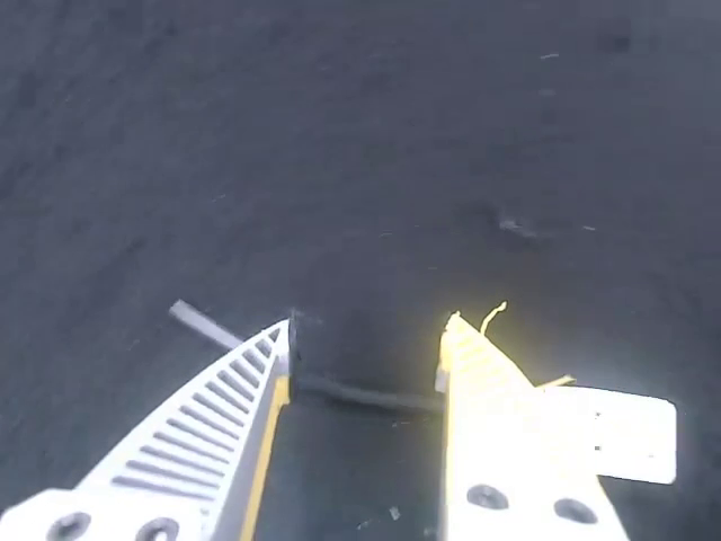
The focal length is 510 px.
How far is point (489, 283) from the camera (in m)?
0.202
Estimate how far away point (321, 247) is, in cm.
19.0
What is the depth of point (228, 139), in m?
0.193
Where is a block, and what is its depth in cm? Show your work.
Pixel: (614, 434)
Opposite edges: (604, 474), (616, 392)
Span in the image = √((616 − 604)² + (474 − 392)²) = 83 px
True span ≈ 3.1 cm
Distance = focal length × true span ÷ span in the image = 510 × 3.1 ÷ 83 = 19.0 cm
